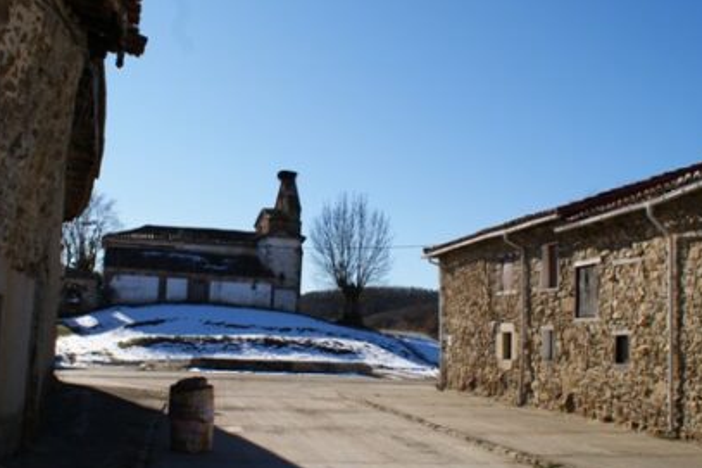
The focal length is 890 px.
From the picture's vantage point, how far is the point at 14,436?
31.0ft

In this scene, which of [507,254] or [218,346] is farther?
[218,346]

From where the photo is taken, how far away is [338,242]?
231ft

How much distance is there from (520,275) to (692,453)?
9.87 m

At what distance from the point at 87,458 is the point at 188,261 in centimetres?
5135

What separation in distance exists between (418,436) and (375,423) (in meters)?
1.87

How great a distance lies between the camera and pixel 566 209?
67.1ft

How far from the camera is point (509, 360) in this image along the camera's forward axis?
24.0 m

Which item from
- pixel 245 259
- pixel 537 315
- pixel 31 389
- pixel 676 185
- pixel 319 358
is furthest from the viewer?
pixel 245 259

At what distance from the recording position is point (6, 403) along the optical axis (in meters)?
8.95

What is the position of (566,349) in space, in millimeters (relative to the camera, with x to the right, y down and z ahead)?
(4924, 2651, 20636)

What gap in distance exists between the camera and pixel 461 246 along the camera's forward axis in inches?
1076

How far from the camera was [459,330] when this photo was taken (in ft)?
92.1

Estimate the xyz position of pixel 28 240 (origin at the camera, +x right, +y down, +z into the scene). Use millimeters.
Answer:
(-3527, 75, 9585)

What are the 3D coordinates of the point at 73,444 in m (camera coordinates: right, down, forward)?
(-3.55, 2.69, 11.17)

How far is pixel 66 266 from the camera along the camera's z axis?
62.5 meters

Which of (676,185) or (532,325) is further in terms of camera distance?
(532,325)

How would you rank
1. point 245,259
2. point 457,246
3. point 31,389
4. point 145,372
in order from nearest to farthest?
point 31,389 → point 457,246 → point 145,372 → point 245,259

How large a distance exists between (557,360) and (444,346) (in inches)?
336

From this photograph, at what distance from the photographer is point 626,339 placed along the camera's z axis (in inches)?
711

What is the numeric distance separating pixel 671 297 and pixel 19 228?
38.4 ft

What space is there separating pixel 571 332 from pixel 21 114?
48.9ft

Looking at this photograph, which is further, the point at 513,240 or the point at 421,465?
the point at 513,240
